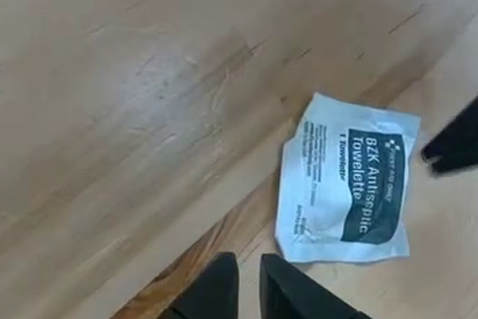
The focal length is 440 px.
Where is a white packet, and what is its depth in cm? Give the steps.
Pixel: (346, 154)
Edge pixels: (340, 260), (352, 105)
Apparent size = √((352 − 340)² + (260 − 105)²) = 155 px
Real size ≈ 5.0 cm
Depth = focal length × real size / apparent size = 440 × 5.0 / 155 = 14.2 cm
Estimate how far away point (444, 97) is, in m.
0.161
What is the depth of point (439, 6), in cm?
15.9
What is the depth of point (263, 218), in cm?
13.0
